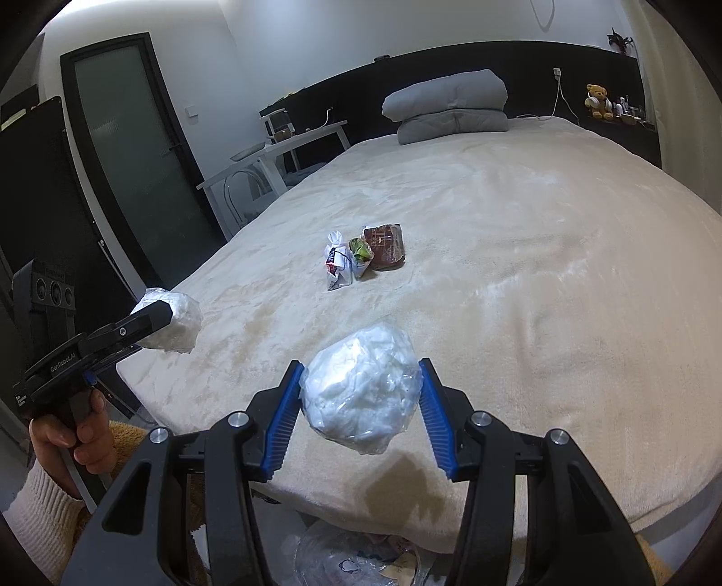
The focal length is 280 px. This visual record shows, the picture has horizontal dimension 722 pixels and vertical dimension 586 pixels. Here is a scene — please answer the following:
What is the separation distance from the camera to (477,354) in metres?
0.222

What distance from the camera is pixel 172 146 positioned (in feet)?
4.034

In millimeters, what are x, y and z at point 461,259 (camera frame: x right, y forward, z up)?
(132, 333, 50)

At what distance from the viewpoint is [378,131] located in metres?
1.732

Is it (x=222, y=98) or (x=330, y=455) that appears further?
(x=222, y=98)

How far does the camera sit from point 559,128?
873 millimetres

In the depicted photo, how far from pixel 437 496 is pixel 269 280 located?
403 millimetres

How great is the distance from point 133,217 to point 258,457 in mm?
1638

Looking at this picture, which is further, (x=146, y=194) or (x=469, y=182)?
(x=146, y=194)

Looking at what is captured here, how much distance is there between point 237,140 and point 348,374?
2221 mm

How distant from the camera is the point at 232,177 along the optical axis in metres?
1.534

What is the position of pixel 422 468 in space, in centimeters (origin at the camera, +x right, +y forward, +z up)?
(5.0, 17.9, -12.9)

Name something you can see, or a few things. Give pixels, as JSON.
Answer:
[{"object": "dark door", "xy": [131, 149]}]

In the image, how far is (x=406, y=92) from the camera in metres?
1.181

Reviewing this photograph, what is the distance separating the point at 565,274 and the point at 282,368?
338mm

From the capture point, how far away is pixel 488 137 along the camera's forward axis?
3.080 feet

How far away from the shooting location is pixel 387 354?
102 mm

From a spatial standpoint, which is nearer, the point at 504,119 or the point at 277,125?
the point at 504,119
